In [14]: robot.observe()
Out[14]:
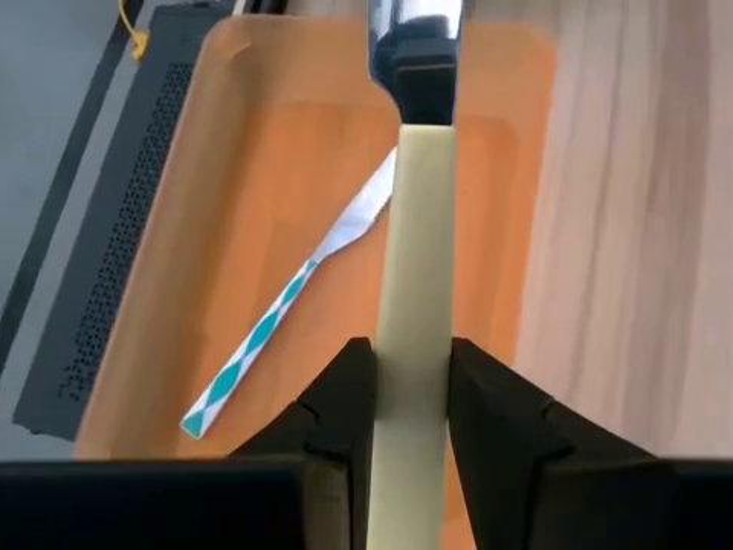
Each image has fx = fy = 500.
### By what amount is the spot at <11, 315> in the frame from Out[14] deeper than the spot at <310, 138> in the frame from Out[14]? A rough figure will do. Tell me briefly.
103 cm, approximately.

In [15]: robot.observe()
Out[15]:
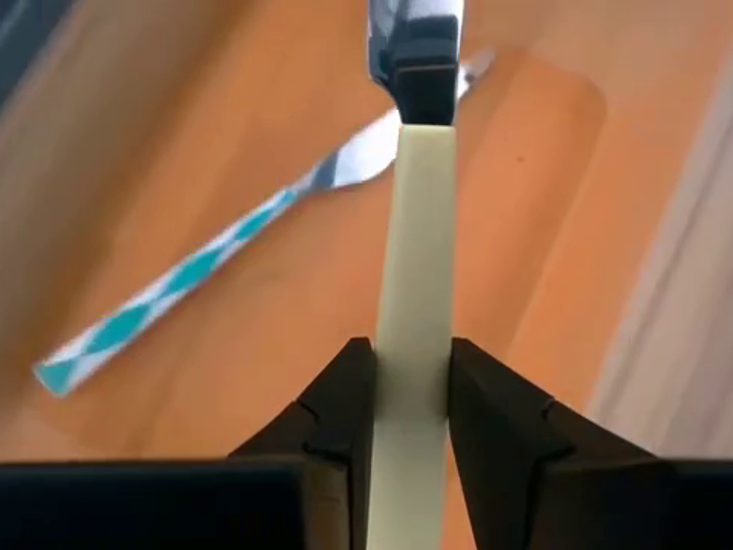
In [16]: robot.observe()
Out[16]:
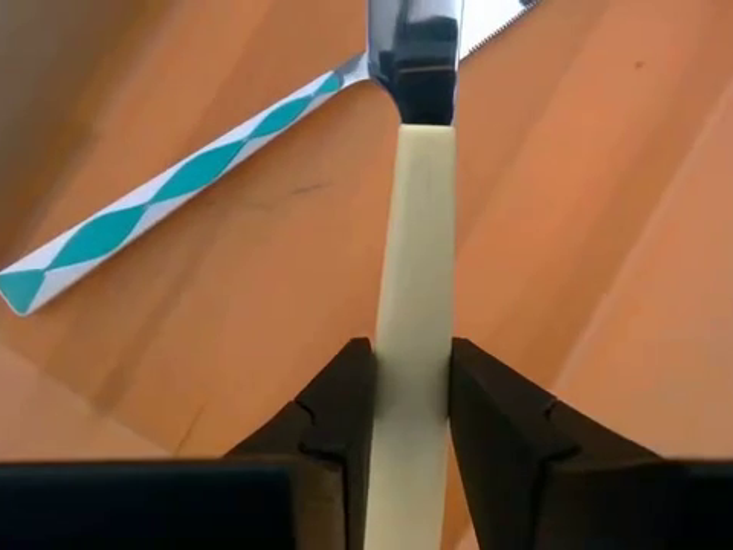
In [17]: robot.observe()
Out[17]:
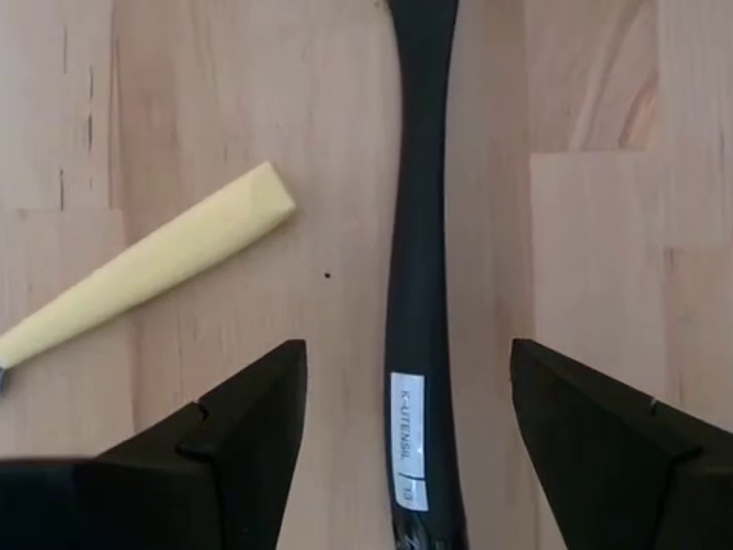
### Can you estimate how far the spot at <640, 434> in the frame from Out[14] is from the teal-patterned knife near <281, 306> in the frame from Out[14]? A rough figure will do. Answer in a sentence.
I get 20 cm.

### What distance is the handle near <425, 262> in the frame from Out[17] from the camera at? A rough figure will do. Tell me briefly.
15 cm or so.

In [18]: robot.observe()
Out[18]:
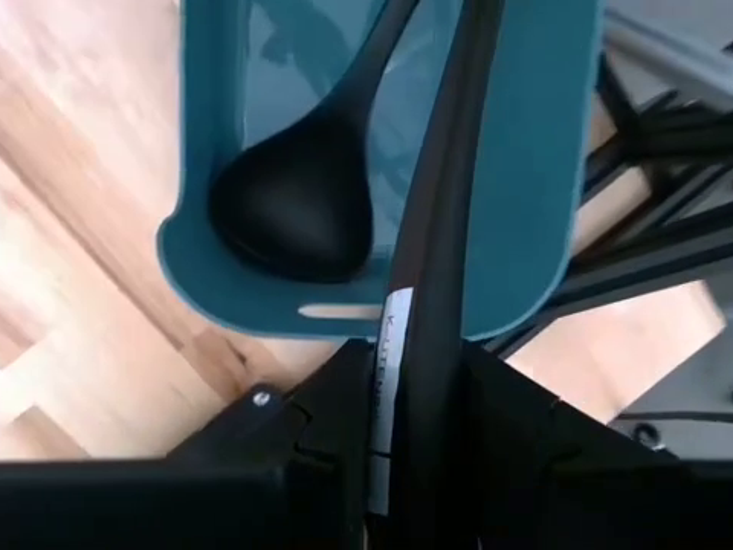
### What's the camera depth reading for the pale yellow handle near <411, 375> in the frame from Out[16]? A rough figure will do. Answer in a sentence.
It's about 10 cm away.

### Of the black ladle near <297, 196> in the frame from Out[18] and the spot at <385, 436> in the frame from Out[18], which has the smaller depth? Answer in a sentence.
The nearer one is the spot at <385, 436> in the frame from Out[18].

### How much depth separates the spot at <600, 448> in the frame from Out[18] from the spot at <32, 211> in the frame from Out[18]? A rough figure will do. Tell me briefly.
Just about 24 cm.

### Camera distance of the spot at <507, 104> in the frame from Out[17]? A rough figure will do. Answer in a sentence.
That's 17 cm.

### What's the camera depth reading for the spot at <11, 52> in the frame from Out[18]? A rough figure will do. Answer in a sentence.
I'd estimate 29 cm.

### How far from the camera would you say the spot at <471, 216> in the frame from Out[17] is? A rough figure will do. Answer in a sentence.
The depth is 17 cm.

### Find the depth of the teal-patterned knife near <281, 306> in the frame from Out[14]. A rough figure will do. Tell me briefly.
Close to 28 cm.

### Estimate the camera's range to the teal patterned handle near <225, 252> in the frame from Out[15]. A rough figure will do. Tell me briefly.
Looks like 20 cm.

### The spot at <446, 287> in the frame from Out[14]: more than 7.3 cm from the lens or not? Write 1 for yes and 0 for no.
1

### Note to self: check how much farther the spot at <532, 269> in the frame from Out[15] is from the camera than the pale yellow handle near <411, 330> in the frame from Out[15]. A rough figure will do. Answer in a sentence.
It's 11 cm farther away.

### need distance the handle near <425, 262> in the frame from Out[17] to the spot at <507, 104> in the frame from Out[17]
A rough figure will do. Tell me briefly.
Estimated: 7 cm.

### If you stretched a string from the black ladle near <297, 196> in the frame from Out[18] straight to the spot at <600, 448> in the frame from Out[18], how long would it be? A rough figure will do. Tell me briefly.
Estimated: 24 cm.

